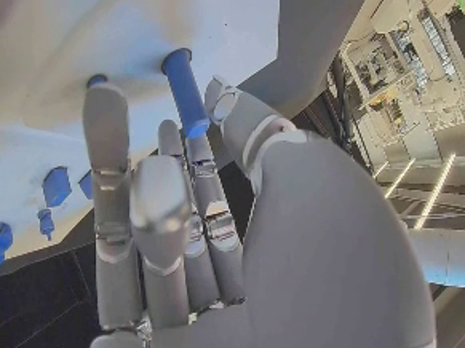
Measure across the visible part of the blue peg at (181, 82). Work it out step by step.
True size ~ 4.7 cm
Edge pixels: (174, 52), (196, 137)
Size in the image = sqrt((196 - 174)**2 + (137 - 52)**2) = 88 px
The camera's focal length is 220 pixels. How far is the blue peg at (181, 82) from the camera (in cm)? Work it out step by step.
Depth = focal length * true size / size in the image = 220 * 4.7 / 88 = 11.8 cm
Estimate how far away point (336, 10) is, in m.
0.209
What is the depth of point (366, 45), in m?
2.817
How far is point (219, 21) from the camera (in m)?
0.129
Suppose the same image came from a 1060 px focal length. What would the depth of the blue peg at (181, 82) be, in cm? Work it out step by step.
Depth = focal length * true size / size in the image = 1060 * 4.7 / 88 = 56.6 cm
